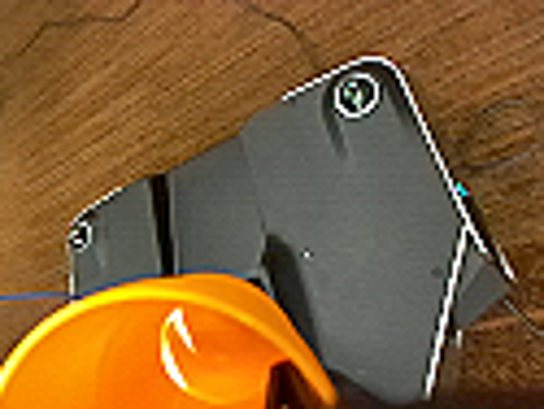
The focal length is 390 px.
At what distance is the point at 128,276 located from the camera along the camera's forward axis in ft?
2.119

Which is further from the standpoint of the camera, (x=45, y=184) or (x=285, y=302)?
(x=45, y=184)

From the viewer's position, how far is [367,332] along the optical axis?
44.4 cm

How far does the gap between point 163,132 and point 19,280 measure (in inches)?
25.44

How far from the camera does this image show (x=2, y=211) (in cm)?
114.3

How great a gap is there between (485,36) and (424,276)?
0.453m

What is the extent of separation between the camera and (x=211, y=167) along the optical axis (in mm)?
669

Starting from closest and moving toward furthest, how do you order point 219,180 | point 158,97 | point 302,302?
point 302,302
point 219,180
point 158,97

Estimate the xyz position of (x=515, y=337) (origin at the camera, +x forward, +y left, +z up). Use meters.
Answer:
(0.654, -0.385, -0.211)

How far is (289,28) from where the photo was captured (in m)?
0.798

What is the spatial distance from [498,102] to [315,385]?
67.8 centimetres

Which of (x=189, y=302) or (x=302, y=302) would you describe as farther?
(x=302, y=302)

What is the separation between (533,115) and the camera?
0.641 metres

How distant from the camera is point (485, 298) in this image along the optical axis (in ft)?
1.506

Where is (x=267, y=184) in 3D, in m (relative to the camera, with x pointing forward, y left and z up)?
(0.544, 0.007, 0.027)

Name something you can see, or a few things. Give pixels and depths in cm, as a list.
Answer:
- orange bowl (163, 350): 15.6 cm

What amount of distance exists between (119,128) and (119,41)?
0.737 ft

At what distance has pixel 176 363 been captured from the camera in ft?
0.516
